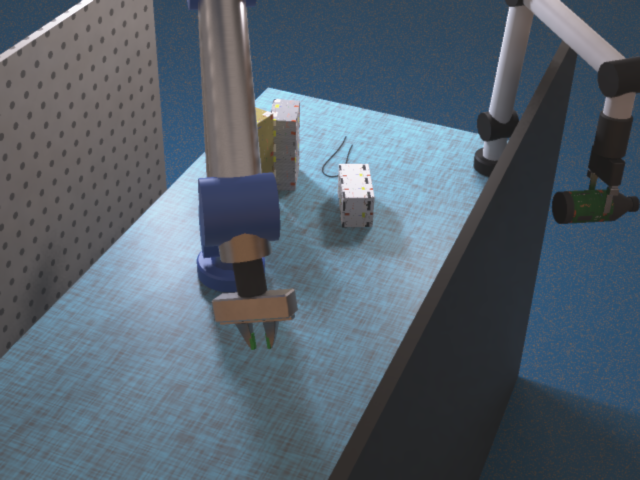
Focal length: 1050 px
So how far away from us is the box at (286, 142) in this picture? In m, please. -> 2.18 m.
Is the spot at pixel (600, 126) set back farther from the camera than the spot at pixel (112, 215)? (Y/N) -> N.
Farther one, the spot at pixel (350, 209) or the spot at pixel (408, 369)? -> The spot at pixel (350, 209).
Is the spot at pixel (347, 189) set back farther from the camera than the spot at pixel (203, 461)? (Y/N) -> Y.
